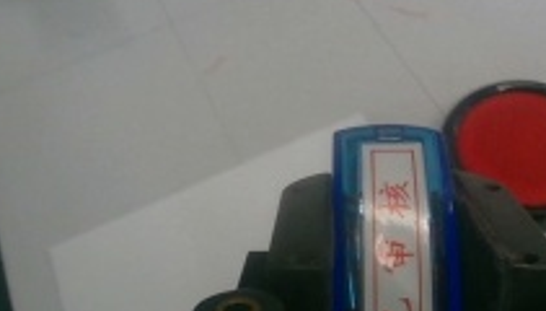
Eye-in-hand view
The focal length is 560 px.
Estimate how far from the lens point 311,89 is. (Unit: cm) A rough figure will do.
It's 27 centimeters away.
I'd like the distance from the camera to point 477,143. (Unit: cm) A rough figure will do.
Close to 23 centimeters.
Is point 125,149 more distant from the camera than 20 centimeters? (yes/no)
Yes.
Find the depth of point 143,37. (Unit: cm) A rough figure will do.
Close to 31 centimeters.
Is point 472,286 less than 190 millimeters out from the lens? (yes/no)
Yes.
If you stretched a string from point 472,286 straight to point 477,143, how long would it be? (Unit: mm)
Looks like 156 millimeters.
